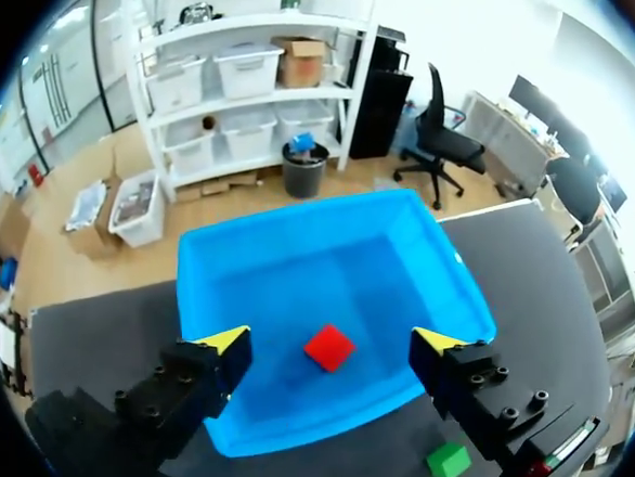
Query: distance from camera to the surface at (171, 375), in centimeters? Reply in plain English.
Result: In camera coordinates, the surface at (171, 375) has a depth of 5.8cm.
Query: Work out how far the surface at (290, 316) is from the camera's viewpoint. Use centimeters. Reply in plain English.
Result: The surface at (290, 316) sits 20.6cm from the camera.
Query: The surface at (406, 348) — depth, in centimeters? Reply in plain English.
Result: In this image, the depth of the surface at (406, 348) is roughly 19.5cm.
